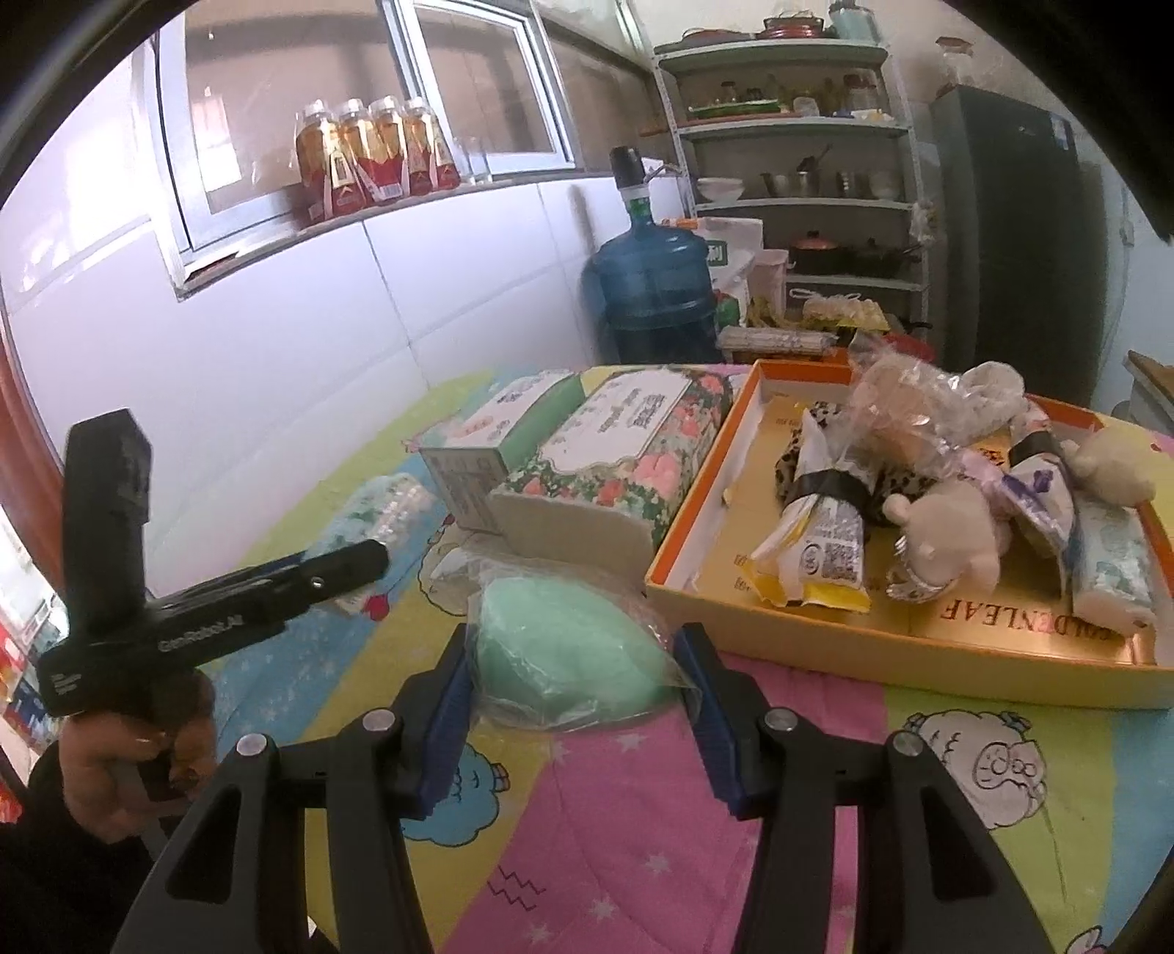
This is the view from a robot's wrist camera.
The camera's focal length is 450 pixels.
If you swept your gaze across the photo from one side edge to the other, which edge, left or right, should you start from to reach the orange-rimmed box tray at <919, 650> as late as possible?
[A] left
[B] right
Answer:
[A]
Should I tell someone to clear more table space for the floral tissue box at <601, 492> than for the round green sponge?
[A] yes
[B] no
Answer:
[A]
